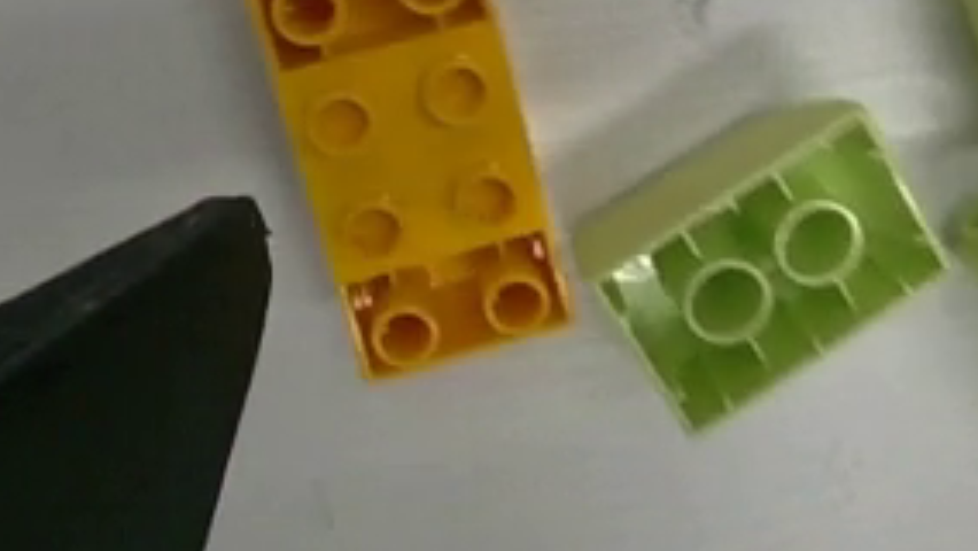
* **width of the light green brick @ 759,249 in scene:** 5 cm.
